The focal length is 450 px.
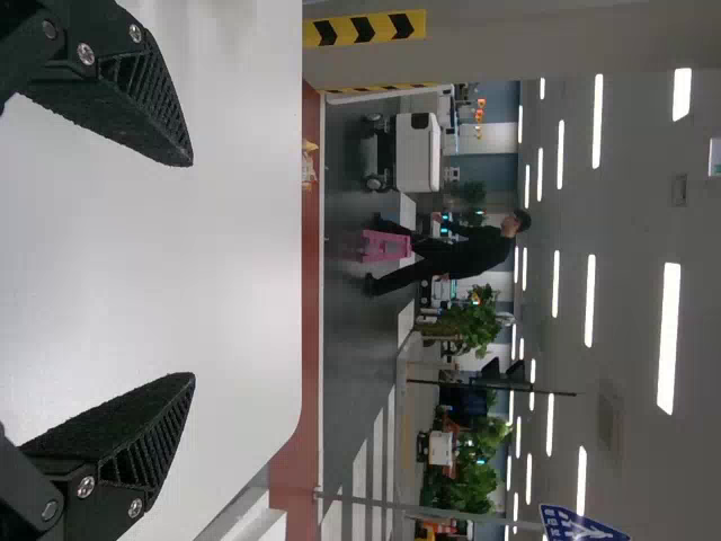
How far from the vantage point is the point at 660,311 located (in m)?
3.855

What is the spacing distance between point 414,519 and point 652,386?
205.70 inches

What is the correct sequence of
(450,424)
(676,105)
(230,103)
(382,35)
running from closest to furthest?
1. (230,103)
2. (382,35)
3. (676,105)
4. (450,424)

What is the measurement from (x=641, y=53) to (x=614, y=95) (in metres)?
3.435

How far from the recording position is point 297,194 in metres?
0.563

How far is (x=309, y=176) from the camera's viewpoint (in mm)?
2085

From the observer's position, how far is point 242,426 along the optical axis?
439mm

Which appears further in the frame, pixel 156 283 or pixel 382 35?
pixel 382 35

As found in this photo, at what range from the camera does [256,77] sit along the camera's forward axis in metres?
0.450

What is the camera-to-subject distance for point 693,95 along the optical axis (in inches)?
132.58

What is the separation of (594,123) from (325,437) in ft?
17.202

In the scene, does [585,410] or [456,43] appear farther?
[585,410]

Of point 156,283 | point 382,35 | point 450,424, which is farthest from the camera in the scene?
point 450,424

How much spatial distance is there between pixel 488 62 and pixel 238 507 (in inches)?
101.40

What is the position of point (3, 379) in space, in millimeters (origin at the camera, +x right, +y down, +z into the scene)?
(-175, 54, 213)

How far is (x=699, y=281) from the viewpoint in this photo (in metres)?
3.251

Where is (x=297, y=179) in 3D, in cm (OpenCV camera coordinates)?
(-8.5, -11.2, 56.1)

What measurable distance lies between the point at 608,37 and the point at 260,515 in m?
2.807

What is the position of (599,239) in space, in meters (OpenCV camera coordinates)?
(2.999, -0.365, 5.655)

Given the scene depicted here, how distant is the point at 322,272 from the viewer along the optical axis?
320.8 cm

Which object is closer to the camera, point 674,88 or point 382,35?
point 382,35

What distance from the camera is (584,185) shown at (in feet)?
20.948

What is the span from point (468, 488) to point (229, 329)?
1069.7 cm
